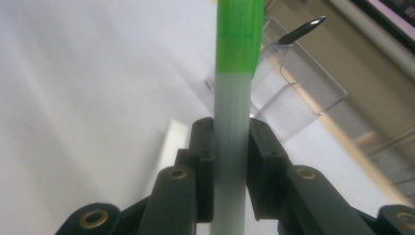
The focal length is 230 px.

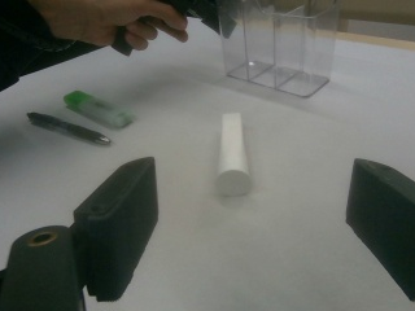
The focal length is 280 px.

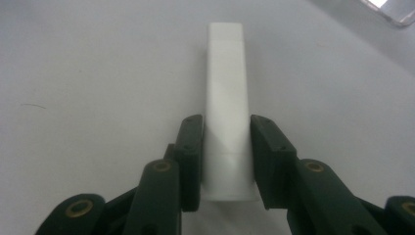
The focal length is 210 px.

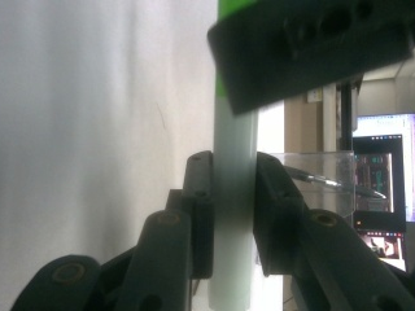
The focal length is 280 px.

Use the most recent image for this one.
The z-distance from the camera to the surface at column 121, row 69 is 12.3 cm.
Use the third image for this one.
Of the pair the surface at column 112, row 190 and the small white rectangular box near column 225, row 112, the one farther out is the surface at column 112, row 190.
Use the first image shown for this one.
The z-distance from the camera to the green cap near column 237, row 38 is 7.9 cm.
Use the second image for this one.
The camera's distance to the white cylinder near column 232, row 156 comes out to 21.7 cm.
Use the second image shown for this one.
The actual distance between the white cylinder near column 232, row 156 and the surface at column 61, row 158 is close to 18.0 cm.
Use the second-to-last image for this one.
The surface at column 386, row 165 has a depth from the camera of 11.6 cm.
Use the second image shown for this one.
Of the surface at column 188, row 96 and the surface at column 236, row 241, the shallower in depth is the surface at column 236, row 241.
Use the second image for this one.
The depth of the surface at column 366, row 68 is 34.8 cm.
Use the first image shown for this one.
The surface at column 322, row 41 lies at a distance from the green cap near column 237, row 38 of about 155.2 cm.
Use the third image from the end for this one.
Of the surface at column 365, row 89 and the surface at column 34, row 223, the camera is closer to the surface at column 34, row 223.
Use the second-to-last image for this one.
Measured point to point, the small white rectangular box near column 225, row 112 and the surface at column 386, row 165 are 10.1 cm apart.
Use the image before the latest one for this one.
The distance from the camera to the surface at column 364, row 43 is 13.7 cm.
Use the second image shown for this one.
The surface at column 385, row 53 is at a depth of 37.0 cm.
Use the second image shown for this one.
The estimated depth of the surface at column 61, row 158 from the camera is 29.0 cm.
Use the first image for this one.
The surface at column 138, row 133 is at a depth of 21.5 cm.
